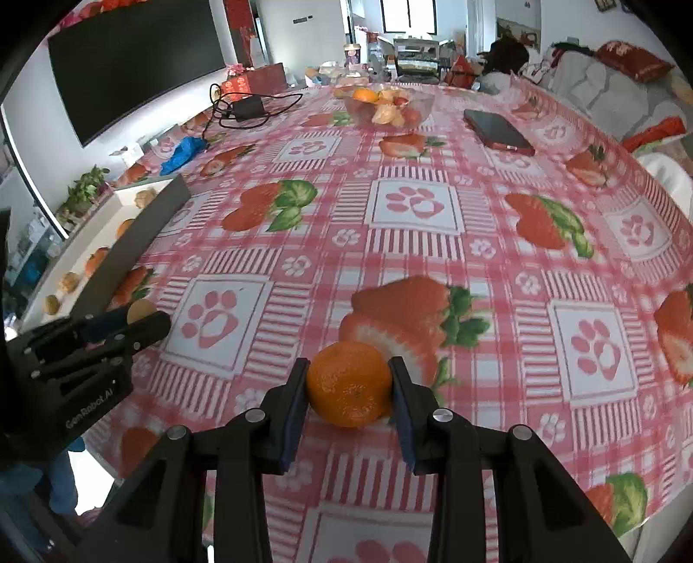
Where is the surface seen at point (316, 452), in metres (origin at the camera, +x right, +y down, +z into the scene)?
(-0.015, 0.072, 0.107)

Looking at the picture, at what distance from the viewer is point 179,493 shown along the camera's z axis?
0.041 m

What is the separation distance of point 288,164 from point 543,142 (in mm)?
378

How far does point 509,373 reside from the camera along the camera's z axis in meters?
0.117

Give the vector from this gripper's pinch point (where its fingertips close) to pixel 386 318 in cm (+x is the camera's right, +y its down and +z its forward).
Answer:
(2.0, -2.4, 1.6)

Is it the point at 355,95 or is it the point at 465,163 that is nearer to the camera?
the point at 465,163

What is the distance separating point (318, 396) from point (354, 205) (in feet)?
0.523

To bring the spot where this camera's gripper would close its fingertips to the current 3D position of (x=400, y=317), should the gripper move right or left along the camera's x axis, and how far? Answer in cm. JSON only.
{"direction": "right", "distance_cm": 2.7}

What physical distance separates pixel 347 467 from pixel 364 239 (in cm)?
14.1

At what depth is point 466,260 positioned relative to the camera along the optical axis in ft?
0.536

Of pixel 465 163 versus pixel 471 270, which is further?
pixel 465 163

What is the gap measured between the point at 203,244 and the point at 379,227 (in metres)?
0.150

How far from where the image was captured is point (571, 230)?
0.171m

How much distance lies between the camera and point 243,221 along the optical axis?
0.707 ft

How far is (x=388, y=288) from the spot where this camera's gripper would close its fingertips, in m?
0.054

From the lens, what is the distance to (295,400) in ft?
0.279

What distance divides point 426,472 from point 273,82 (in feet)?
10.239

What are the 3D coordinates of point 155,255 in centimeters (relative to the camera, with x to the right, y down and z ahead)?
(-18.9, -3.9, 21.0)

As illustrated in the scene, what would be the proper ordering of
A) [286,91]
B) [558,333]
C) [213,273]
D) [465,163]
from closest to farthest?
[558,333], [213,273], [465,163], [286,91]

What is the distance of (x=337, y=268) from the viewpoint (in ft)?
0.561

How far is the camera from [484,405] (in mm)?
110

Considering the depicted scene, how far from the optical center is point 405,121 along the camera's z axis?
0.925 ft

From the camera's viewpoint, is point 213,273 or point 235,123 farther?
point 235,123

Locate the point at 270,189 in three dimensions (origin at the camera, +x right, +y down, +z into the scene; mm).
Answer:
(-78, -105, 242)

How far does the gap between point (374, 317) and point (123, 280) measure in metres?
0.248

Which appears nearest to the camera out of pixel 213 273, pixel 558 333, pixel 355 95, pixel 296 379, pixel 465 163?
pixel 296 379

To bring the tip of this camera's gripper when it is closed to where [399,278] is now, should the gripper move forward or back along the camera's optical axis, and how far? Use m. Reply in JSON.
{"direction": "forward", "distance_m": 0.030}
